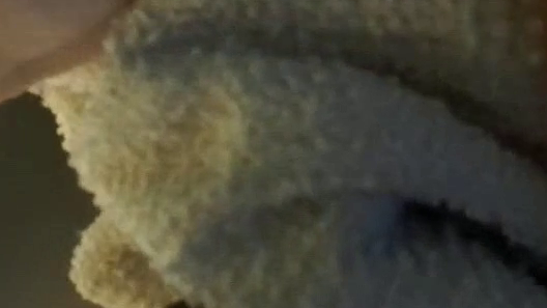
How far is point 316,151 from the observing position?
10.3 centimetres

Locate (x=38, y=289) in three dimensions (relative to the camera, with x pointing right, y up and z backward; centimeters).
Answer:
(-8.7, -5.0, -28.1)

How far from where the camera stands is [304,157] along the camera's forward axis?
10.3 cm

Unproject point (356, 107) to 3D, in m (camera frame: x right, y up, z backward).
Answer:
(0.011, 0.006, -0.104)

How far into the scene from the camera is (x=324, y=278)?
10.5 cm

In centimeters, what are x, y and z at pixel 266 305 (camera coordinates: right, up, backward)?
(-0.1, -2.2, -10.7)

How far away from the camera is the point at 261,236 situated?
0.108 meters

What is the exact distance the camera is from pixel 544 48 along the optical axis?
4.26 inches

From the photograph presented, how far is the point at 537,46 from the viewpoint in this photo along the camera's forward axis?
0.107m

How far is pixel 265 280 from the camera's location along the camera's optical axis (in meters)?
0.108

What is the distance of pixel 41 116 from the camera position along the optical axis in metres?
0.229

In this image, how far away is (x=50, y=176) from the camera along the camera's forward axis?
24.3 centimetres
